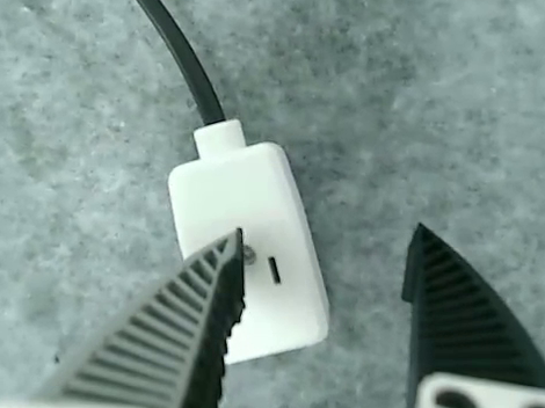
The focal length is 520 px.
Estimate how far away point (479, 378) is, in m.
0.080
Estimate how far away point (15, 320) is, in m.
0.148
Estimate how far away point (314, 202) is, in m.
0.140
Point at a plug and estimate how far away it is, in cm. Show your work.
Pixel: (239, 186)
Endpoints: (212, 124), (277, 353)
Size in the image = √((277 − 212)² + (353 − 124)²) = 238 px
Real size ≈ 5.8 cm
Distance = focal length × real size / size in the image = 520 × 5.8 / 238 = 12.7 cm
